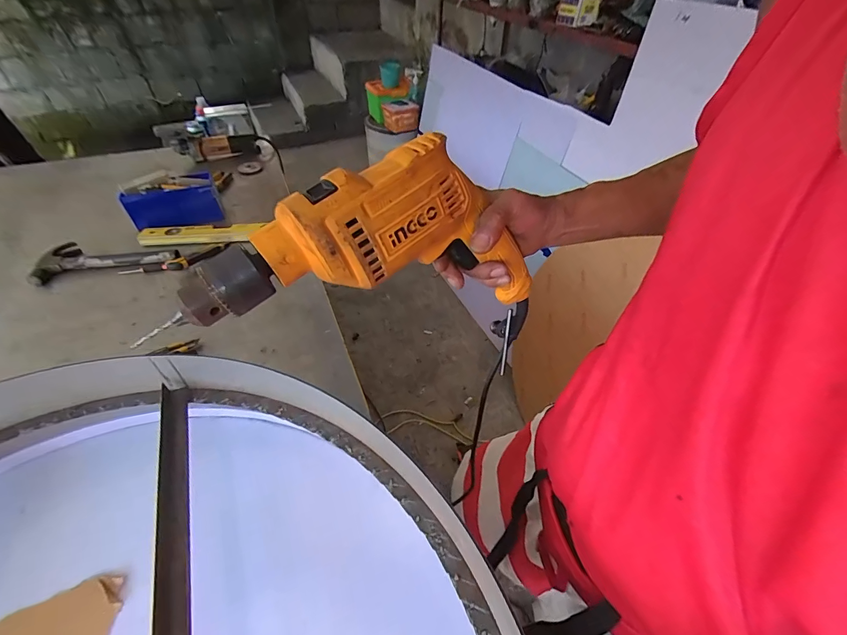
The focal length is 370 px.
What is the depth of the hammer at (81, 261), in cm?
86.9
